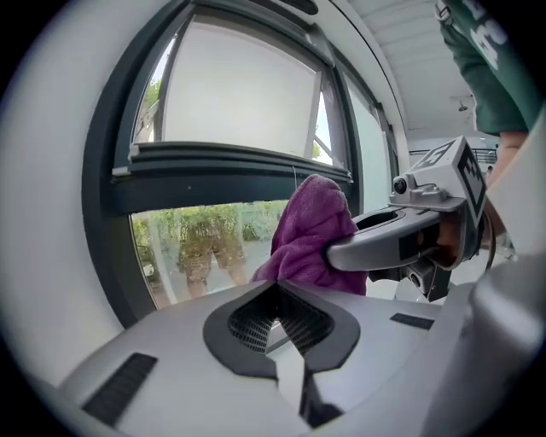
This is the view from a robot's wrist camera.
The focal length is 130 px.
Depth to the spot at pixel (322, 241), please.
[A] 17.1 centimetres
[B] 7.2 centimetres
[C] 26.4 centimetres
[D] 11.1 centimetres

[D]

Tell me by how much the spot at pixel (391, 175) is farther from the camera than the spot at pixel (308, 279).
[A] 142.9 centimetres
[B] 96.7 centimetres

[A]

Of the two, the spot at pixel (343, 267) and the spot at pixel (224, 112), which is closest to the camera?
[A] the spot at pixel (343, 267)
[B] the spot at pixel (224, 112)

[A]

In three-dimensional space, how far apart are the spot at pixel (213, 240) and the spot at pixel (322, 241)?
[A] 53.7 centimetres
[B] 33.4 centimetres
[C] 20.8 centimetres

[B]

What depth would a depth sensor at the camera report for the spot at pixel (188, 123)?
[A] 32.2 centimetres
[B] 46.6 centimetres
[C] 22.2 centimetres
[D] 67.4 centimetres

[A]

Quick check: how far is the spot at pixel (391, 175) from the spot at pixel (188, 123)?
[A] 140.2 centimetres
[B] 243.3 centimetres
[C] 80.8 centimetres
[D] 422.1 centimetres

[B]

